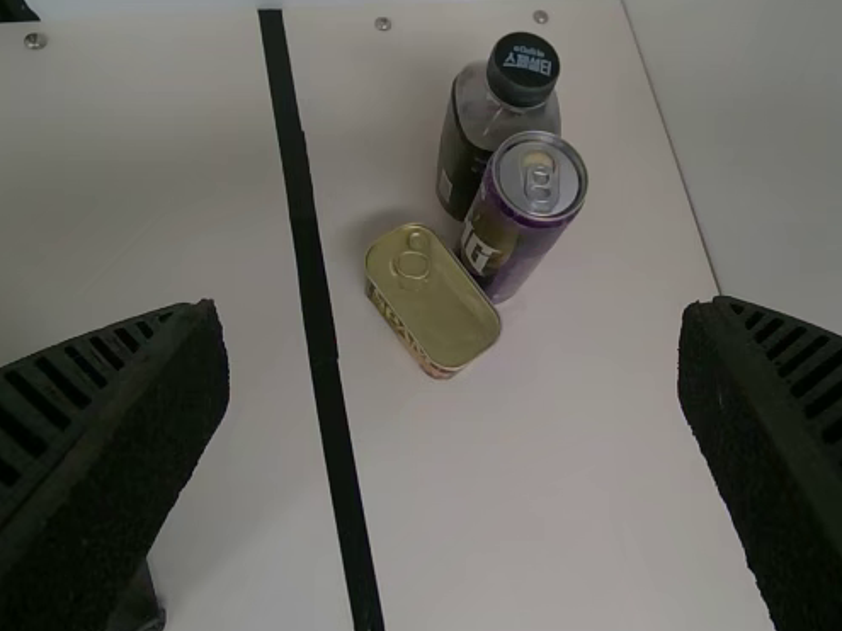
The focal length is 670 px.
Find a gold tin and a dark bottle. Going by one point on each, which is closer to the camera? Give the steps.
Gold tin: pixel (422, 291), depth: about 43.7 cm
Dark bottle: pixel (502, 96), depth: about 37.7 cm
Comparison: 37.7 < 43.7
Closer to the camera: dark bottle
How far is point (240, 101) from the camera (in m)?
0.51
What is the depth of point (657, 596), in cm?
44.9
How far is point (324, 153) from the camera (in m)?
0.51
